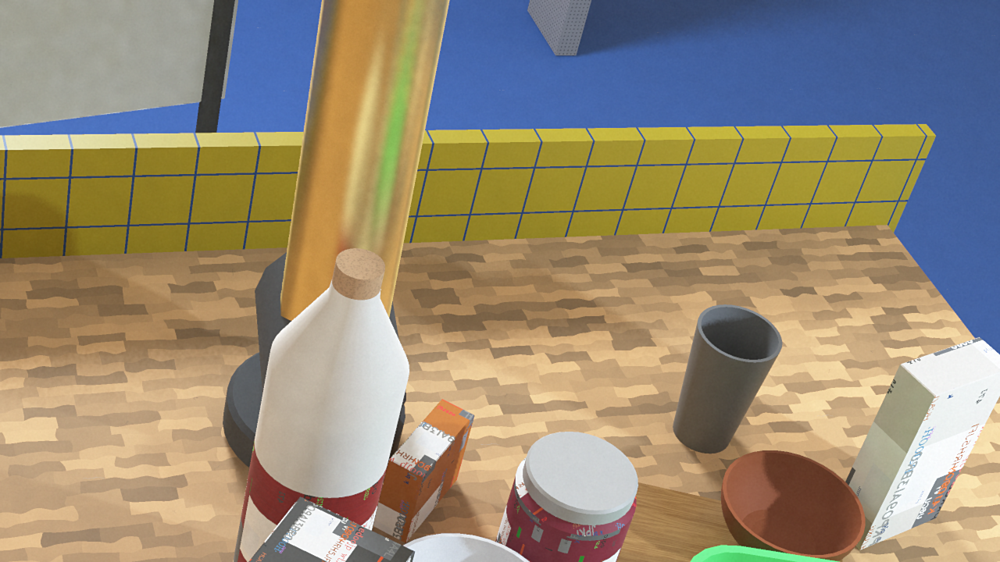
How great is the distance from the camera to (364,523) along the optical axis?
45.76 inches

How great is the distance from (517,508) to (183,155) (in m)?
0.43

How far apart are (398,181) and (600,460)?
252mm

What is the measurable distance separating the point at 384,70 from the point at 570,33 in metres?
2.68

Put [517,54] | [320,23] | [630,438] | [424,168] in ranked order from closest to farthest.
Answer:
[320,23] → [630,438] → [424,168] → [517,54]

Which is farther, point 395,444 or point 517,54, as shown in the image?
point 517,54

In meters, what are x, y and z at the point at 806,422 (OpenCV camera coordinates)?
(0.266, 0.123, 1.531)

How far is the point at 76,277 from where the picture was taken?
147.6cm

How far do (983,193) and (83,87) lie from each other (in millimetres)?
2177

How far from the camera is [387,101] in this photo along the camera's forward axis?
1.16 m

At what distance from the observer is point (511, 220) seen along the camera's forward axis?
5.360ft

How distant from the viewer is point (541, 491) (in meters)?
1.24

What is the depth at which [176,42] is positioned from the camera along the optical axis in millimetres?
2245

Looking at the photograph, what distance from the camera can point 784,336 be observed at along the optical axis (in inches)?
63.85

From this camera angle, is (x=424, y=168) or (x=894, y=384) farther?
(x=424, y=168)

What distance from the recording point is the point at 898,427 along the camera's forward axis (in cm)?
135.4

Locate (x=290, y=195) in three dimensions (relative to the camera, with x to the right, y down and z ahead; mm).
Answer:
(-182, -74, 1530)
